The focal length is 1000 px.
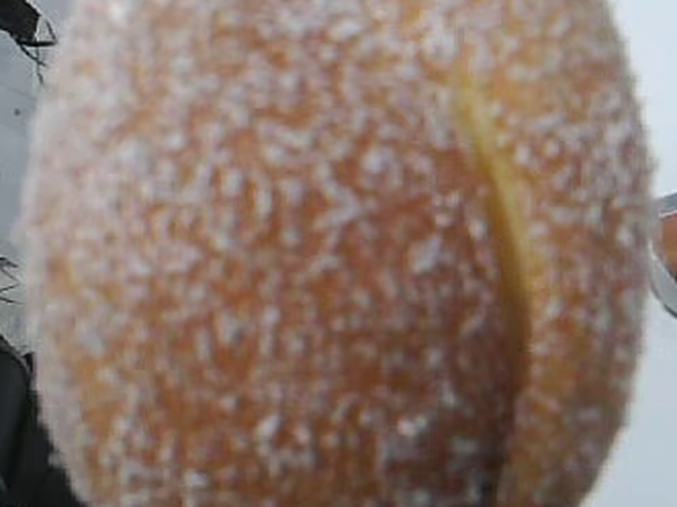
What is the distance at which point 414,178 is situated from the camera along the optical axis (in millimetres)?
71

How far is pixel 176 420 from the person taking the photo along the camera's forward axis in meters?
0.07

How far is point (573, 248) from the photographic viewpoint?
0.07 meters

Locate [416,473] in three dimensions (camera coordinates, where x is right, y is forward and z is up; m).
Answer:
(0.006, 0.073, -0.016)

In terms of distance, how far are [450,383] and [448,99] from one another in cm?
2.0

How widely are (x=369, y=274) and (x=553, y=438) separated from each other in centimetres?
2.0

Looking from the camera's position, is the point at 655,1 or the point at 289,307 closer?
the point at 289,307

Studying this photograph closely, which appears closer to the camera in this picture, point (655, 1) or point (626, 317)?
point (626, 317)

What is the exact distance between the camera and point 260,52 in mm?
71

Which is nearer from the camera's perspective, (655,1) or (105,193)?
(105,193)

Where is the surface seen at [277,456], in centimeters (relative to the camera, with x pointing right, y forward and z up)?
(-0.4, 7.1, -1.4)

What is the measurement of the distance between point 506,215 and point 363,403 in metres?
0.02

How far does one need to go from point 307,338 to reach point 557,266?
19 millimetres

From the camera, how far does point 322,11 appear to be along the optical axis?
72 millimetres

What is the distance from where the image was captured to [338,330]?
0.07 m

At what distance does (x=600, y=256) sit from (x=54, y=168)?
0.04 m

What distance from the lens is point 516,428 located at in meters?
0.07

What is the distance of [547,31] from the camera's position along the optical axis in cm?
7.4

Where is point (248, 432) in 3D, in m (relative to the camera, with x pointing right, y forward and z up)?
(-0.006, 0.071, -0.013)

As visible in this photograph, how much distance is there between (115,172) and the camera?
0.237ft

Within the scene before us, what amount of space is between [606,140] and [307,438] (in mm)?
31
